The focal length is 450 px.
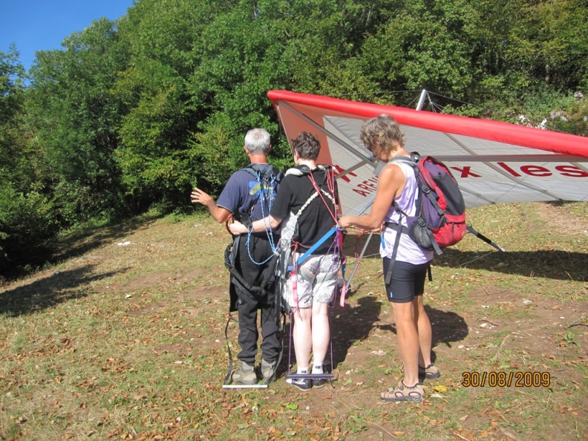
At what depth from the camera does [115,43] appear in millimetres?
30953

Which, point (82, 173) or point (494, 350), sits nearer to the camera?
point (494, 350)

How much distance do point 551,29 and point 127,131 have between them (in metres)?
20.6

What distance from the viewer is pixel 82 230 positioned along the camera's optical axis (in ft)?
90.5

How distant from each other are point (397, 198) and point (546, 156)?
199 centimetres

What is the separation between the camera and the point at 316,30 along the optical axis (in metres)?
21.4

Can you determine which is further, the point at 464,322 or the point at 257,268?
the point at 464,322

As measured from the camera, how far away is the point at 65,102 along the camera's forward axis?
2692 cm

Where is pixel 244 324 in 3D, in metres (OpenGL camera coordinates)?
(-0.40, -0.84, -3.66)

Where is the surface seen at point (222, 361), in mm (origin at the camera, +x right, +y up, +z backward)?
(-696, -1367, -4398)

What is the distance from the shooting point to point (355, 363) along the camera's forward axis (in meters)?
4.04

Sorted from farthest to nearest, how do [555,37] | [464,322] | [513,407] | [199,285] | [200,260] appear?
[555,37], [200,260], [199,285], [464,322], [513,407]

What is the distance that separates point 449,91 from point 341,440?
1946cm

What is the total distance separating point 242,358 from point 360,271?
3688 millimetres

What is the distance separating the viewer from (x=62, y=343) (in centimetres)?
519

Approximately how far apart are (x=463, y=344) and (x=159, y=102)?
2162cm

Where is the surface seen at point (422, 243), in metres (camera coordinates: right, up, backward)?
(0.83, -0.15, -2.95)

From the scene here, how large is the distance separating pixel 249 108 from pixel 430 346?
17.0 meters

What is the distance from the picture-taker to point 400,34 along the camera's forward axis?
19.5m

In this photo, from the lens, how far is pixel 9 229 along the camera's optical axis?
59.0 ft

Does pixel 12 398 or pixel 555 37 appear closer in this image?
pixel 12 398

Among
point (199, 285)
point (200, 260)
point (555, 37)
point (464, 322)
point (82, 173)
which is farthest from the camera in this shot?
point (82, 173)

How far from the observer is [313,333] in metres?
3.53
